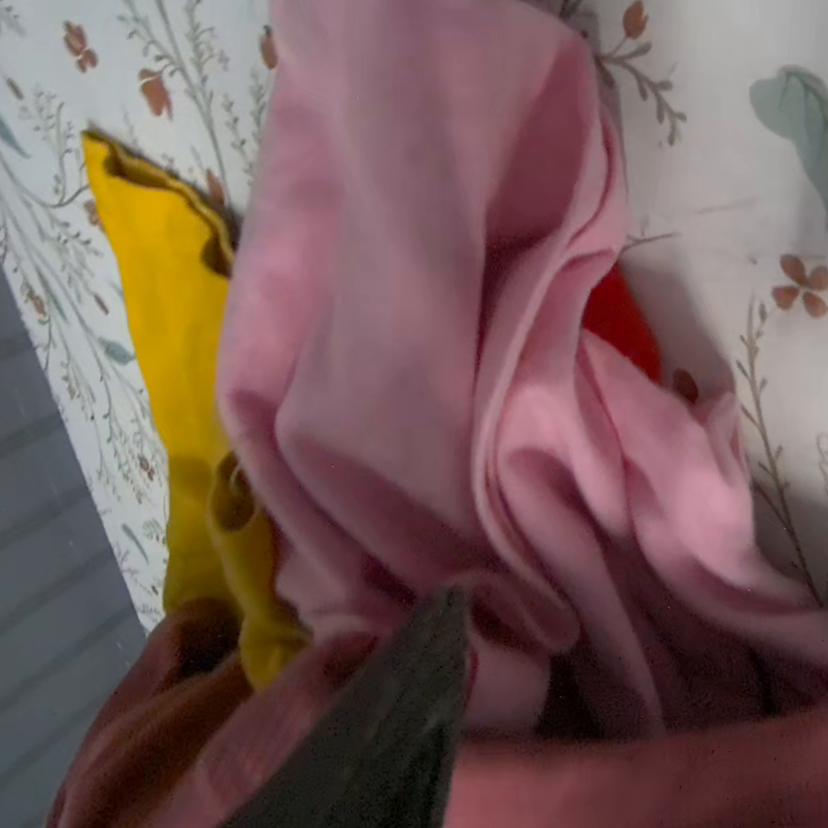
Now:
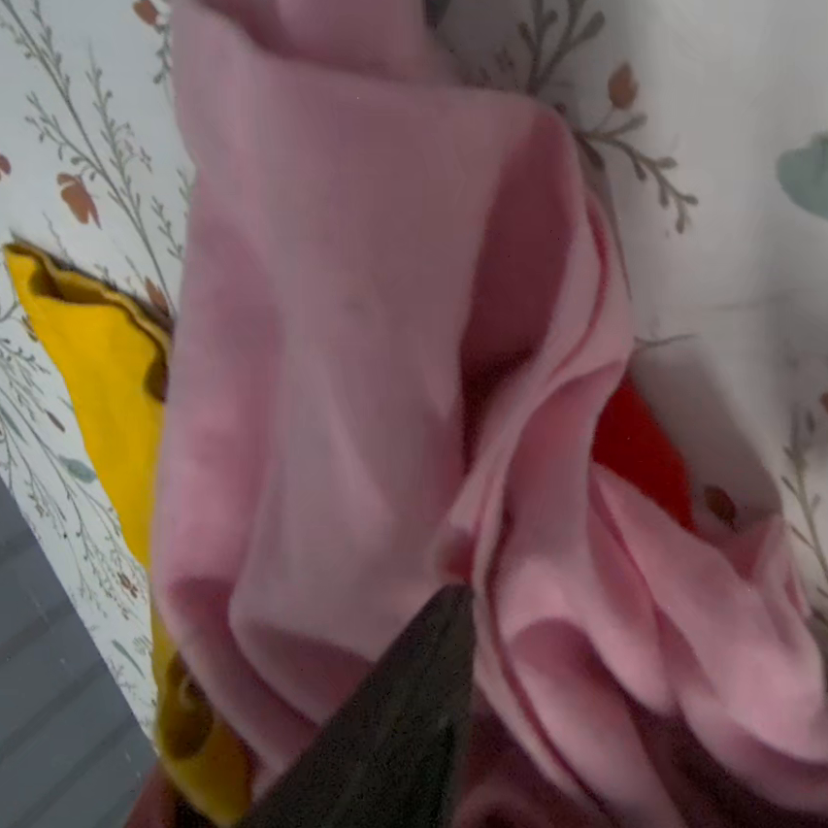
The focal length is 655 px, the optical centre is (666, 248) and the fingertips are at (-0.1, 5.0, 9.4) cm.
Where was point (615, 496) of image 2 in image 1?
[599, 358]
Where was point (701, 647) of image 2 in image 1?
[656, 479]
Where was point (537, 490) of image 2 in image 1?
[542, 338]
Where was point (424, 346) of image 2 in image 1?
[465, 202]
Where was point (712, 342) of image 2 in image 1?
[689, 240]
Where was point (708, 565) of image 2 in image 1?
[668, 407]
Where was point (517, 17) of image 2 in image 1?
out of view
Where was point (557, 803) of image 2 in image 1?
[530, 592]
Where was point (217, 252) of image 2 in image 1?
[293, 127]
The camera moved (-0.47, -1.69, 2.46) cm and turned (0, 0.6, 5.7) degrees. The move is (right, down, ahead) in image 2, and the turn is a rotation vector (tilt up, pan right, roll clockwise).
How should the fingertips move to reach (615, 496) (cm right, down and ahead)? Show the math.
In image 1: (599, 358)
Lens distortion: small
Without the rotation = (599, 358) rotated by (0, -0.6, -5.7) degrees = (603, 365)
Parallax in y = 365 - 496 = -131 px
Pixels from centre = 365 - 248 = 117 px
Depth = (focal length × move down - pixels from centre × move ahead) / parallax = (655 × (-1.69) - 117 × 2.46) / (-131) = (-1106.95 - 287.82) / (-131) = -1394.77 / (-131) = 10.6 cm
Right of the camera ≈ -0.8 cm
Down from the camera ≈ 3.8 cm
Offset = (right, down, depth) - fingertips = (-0.8, 3.8, 10.6) - (-0.1, 5.0, 9.4) = (-0.7, -1.2, 1.2) cm
Between the fingers? no
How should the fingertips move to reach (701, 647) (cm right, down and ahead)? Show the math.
In image 1: (656, 479)
Lens distortion: small
Without the rotation = (656, 479) rotated by (0, -0.6, -5.7) degrees = (672, 479)
Parallax in y = 479 - 647 = -168 px
Pixels from centre = 479 - 248 = 231 px
Depth = (focal length × move down - pixels from centre × move ahead) / parallax = (655 × (-1.69) - 231 × 2.46) / (-168) = (-1106.95 - 568.26) / (-168) = -1675.21 / (-168) = 10.0 cm
Right of the camera ≈ 0.6 cm
Down from the camera ≈ 5.7 cm
Offset = (right, down, depth) - fingertips = (0.6, 5.7, 10.0) - (-0.1, 5.0, 9.4) = (0.7, 0.7, 0.6) cm
Between the fingers? yes
